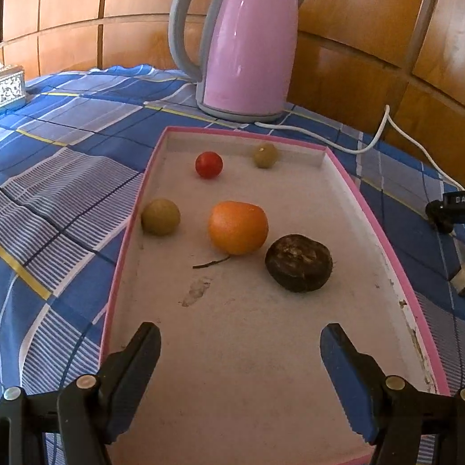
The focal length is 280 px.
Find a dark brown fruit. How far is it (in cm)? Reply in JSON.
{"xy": [299, 263], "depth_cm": 17.3}
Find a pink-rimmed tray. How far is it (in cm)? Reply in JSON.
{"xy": [359, 205], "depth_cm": 23.4}
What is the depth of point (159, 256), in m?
0.187
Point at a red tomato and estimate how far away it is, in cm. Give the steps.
Pixel: (209, 164)
Endpoints: (195, 165), (223, 165)
Apparent span = 223 − 195 = 28 px
Real span ≈ 2.6 cm
Depth = focal length × real span ÷ apparent span = 280 × 2.6 ÷ 28 = 26.0 cm
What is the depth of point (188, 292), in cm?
17.2
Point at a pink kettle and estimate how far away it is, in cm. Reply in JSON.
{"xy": [246, 44], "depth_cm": 29.5}
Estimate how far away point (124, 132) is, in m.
0.316
